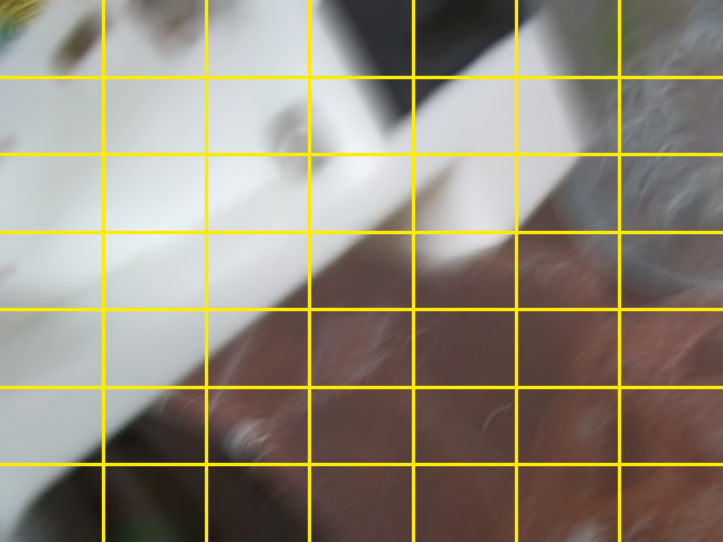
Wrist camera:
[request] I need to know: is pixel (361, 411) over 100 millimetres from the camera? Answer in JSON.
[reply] {"value": true}
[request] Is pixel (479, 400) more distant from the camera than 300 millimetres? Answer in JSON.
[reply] {"value": false}
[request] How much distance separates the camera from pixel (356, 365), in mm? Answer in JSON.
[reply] {"value_mm": 217}
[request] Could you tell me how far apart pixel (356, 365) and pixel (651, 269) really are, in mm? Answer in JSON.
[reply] {"value_mm": 93}
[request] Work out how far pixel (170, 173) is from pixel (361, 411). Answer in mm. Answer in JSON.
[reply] {"value_mm": 125}
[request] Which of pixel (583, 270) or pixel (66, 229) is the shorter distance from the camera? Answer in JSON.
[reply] {"value": "pixel (66, 229)"}
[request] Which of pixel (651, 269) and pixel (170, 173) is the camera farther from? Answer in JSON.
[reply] {"value": "pixel (651, 269)"}
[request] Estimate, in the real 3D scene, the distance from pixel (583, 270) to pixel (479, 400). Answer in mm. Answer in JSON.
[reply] {"value_mm": 50}
